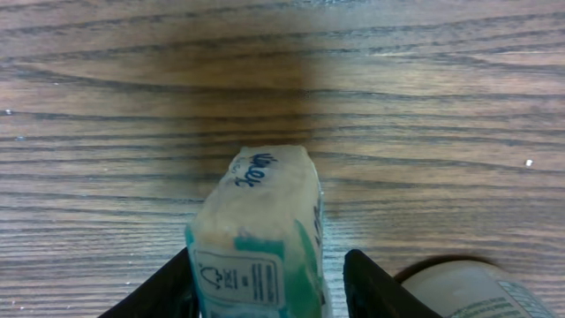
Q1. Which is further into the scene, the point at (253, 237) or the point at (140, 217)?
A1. The point at (140, 217).

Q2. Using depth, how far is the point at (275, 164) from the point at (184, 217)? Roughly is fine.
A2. 46 mm.

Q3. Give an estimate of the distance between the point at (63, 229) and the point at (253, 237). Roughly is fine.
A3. 89 mm.

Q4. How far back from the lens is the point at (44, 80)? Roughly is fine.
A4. 89 mm.

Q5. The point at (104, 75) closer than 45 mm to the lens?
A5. Nope.

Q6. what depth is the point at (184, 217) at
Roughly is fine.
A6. 107 mm.

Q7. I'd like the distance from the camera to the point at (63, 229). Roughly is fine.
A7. 107 mm.

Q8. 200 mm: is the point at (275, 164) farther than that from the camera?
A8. Nope.

